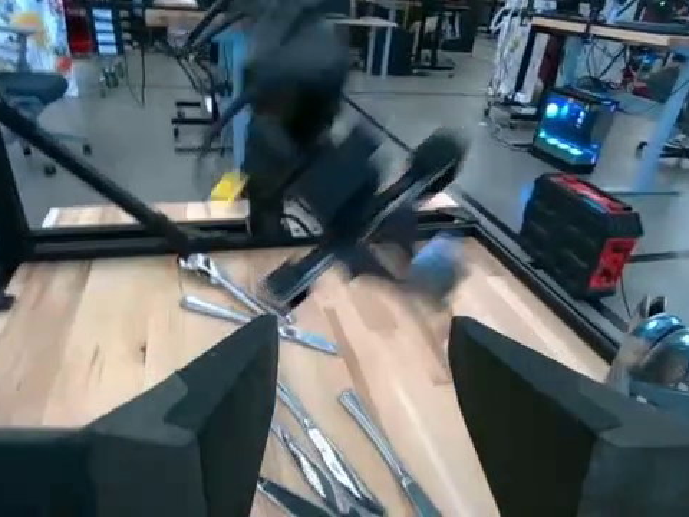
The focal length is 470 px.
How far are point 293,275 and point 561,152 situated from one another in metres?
3.55

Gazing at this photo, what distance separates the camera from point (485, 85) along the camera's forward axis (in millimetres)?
5196

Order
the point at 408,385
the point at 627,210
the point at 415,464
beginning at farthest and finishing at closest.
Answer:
the point at 627,210
the point at 408,385
the point at 415,464

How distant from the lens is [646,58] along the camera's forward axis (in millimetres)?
3053

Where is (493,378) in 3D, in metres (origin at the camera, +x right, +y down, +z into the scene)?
(0.027, 0.022, 0.086)

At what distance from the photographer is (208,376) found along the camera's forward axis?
0.07 meters

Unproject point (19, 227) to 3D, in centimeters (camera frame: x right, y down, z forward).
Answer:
(-44.3, -4.2, 61.1)

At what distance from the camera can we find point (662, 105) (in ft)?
9.56

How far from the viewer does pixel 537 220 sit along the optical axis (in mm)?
2154

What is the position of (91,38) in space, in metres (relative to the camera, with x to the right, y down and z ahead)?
(-2.231, -1.939, 3.961)

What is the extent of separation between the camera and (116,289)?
0.60 meters

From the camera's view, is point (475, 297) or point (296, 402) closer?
point (296, 402)

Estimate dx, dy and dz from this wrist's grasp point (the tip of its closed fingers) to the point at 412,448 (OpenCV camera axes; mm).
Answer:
(58, 161, 333)

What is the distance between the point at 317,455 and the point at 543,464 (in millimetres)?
385

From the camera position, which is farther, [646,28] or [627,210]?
[646,28]

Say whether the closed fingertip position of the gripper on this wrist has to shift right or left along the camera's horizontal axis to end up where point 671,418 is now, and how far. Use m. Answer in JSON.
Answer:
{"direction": "right", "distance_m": 0.039}

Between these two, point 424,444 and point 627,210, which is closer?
point 424,444

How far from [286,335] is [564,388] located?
50.2 centimetres

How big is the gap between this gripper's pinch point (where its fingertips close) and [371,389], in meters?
0.41

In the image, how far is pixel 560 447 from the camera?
68mm

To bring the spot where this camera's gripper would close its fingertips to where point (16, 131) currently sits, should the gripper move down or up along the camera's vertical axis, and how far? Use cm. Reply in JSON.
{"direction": "up", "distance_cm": 17.4}

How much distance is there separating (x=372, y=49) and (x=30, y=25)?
3.23 metres

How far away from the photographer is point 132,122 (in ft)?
11.73

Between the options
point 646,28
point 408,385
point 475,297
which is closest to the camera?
point 408,385

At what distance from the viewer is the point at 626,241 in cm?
181.5

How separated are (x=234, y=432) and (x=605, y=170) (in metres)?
3.83

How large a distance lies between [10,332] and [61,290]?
0.278ft
